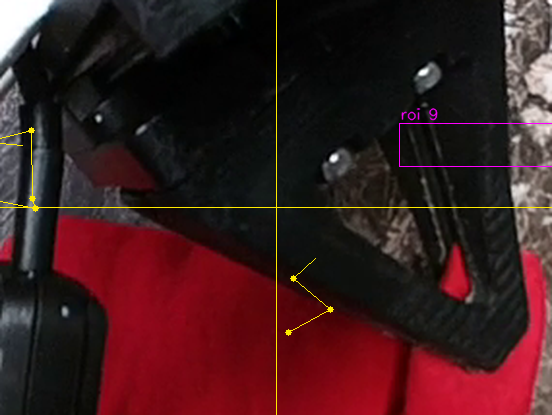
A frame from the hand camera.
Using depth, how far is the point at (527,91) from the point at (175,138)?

118 mm.

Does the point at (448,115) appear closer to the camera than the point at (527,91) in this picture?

Yes.

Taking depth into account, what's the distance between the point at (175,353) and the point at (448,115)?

95 mm.

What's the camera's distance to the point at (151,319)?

174 mm.

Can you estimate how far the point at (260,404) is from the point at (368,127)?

85 mm.

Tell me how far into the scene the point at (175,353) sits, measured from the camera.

167 mm.

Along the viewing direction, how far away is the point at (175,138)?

79 mm.

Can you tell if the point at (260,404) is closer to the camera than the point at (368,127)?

No.

